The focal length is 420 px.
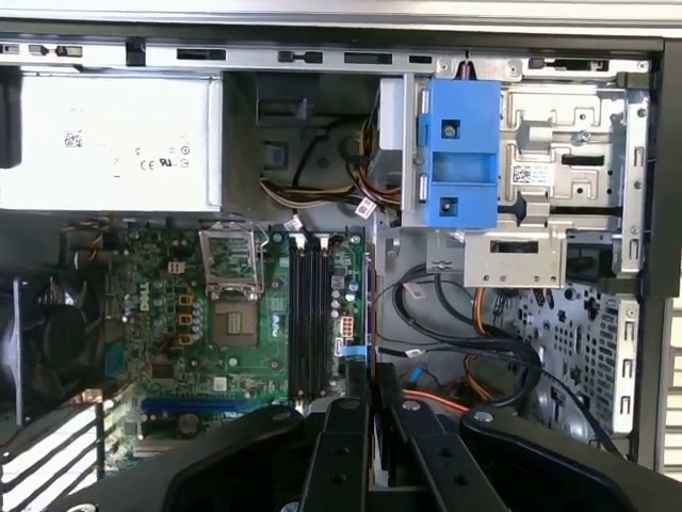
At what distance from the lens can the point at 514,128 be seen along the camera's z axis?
0.242 metres

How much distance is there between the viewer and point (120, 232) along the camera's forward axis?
38.4cm

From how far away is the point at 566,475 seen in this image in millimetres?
86

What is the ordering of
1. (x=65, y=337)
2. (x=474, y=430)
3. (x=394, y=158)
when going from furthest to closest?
(x=65, y=337)
(x=394, y=158)
(x=474, y=430)

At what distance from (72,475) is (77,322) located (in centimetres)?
15.2

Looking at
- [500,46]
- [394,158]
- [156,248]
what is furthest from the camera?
[156,248]

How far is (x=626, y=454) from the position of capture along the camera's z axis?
0.252 m

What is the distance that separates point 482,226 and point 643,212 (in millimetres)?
95

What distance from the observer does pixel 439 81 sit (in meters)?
0.230

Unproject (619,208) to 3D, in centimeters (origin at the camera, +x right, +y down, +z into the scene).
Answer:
(16.3, -3.1, 24.5)

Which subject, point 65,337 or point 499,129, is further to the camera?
point 65,337

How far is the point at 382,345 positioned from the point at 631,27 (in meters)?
0.292

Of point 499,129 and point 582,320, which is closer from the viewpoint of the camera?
point 499,129

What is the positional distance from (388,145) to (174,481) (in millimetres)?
204

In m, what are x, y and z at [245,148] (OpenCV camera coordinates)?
(-0.071, -0.082, 0.308)

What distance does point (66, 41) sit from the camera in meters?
0.228

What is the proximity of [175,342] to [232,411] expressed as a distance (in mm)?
83

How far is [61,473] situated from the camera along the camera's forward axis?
0.341m

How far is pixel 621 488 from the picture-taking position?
77 millimetres

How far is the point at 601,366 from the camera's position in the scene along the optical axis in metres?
0.274

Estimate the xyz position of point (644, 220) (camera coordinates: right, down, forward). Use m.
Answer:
(0.174, -0.023, 0.240)

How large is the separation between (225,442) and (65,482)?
354mm

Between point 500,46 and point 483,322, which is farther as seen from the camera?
point 483,322
